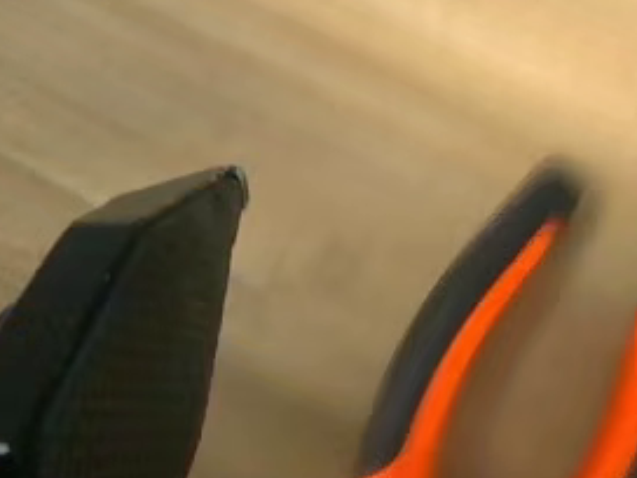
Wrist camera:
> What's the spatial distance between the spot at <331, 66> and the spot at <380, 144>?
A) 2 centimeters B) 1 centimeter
A
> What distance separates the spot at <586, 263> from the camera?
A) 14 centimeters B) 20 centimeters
B
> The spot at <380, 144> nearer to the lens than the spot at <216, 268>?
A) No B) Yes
A
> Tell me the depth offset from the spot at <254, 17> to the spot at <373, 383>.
-3 centimeters
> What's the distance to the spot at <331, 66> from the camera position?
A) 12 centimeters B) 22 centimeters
B
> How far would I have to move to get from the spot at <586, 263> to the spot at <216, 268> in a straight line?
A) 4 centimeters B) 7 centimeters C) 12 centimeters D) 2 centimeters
C
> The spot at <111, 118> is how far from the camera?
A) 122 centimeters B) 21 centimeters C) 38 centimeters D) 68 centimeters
B
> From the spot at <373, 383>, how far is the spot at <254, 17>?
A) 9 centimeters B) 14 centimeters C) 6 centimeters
A
